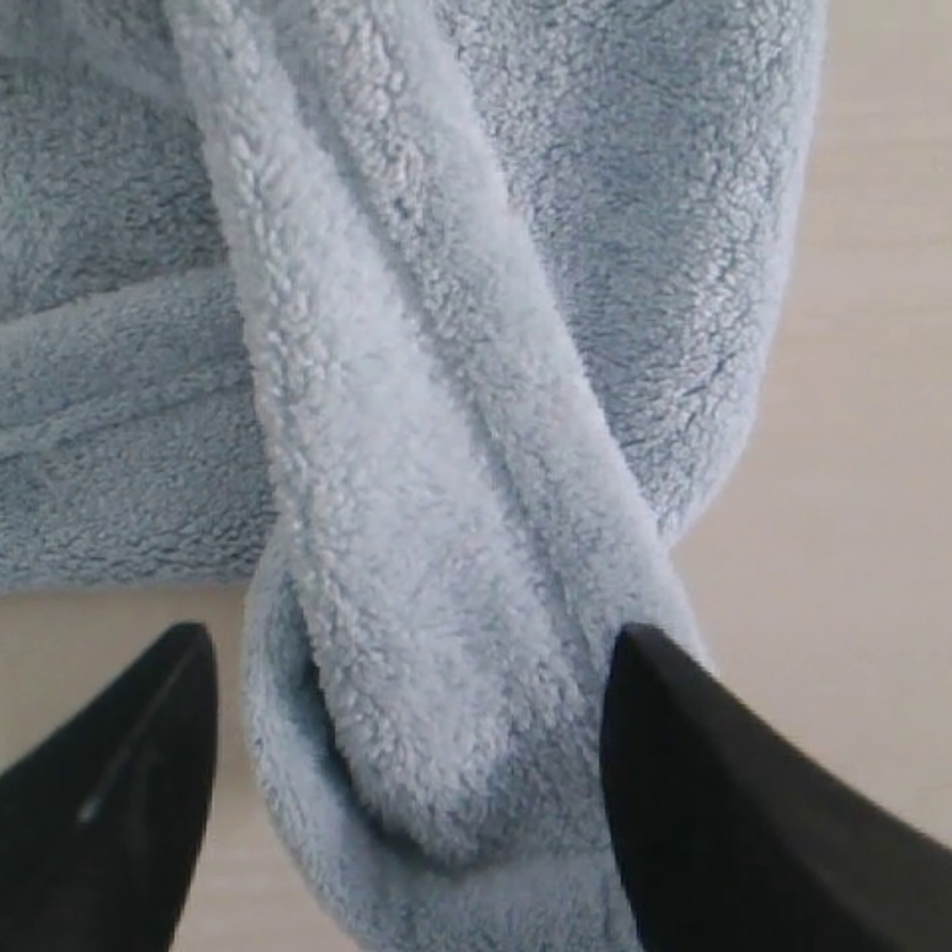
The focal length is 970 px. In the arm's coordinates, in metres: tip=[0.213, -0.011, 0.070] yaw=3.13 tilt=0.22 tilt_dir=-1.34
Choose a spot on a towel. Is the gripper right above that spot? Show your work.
Towel: pixel (367, 302)
Spot straight below the gripper: (420, 647)
Gap right in the picture ≈ -0.009 m
Gap up in the picture ≈ 0.048 m
Picture right, in the arm's axes = (cos(yaw), sin(yaw)) = (cos(3.13), sin(3.13)) = (-1.000, 0.012)
Picture up, in the arm's axes = (-sin(yaw), cos(yaw)) = (-0.012, -1.000)
Move = gap right × picture right + gap up × picture up = -0.009 × (-1.000, 0.012) + 0.048 × (-0.012, -1.000) = (0.008, -0.048) m
Target = tip + move = (0.213, -0.011) + (0.008, -0.048) = (0.221, -0.059) m
Distance to move = √(0.008² + (-0.048)²) = 0.049 m
Lined up (within 0.02 m)? 0.049 ≥ 0.02, so no
